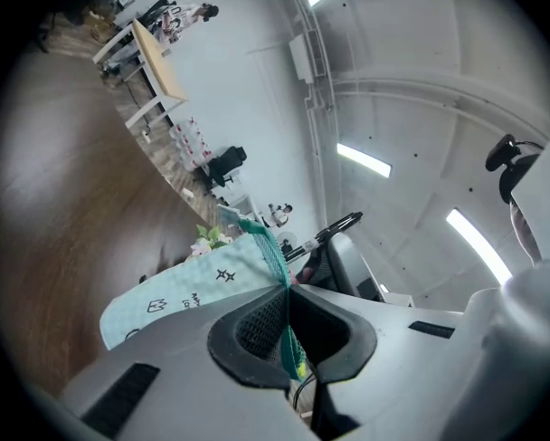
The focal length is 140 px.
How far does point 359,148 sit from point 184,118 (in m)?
4.031

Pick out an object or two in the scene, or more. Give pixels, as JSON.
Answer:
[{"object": "pen", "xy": [330, 232]}, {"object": "pouch", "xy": [186, 293]}]

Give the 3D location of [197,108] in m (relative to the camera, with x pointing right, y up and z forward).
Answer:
(-1.612, 2.263, 2.127)

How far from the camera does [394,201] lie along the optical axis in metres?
2.567

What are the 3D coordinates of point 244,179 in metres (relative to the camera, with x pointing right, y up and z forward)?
(-0.801, 1.066, 3.478)

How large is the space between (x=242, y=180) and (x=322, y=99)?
270.0cm

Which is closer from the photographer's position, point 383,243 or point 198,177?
point 198,177

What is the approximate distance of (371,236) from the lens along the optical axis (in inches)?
160.56

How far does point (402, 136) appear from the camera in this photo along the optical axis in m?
1.604

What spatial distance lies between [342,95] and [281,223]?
355.0cm

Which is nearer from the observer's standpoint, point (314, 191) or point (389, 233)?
point (389, 233)

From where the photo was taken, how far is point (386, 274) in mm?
3869

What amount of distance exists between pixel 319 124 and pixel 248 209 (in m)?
2.975

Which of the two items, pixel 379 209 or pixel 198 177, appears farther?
pixel 379 209

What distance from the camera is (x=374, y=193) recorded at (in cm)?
312.3

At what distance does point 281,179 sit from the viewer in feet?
12.654

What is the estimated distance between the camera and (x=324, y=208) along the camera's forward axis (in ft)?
14.628

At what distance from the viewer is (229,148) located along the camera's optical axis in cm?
271.2
